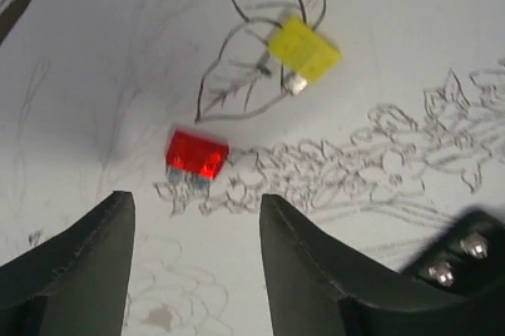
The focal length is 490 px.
breadth of the red fuse: 1.8 centimeters
viewer distance to the red fuse: 16.0 centimeters
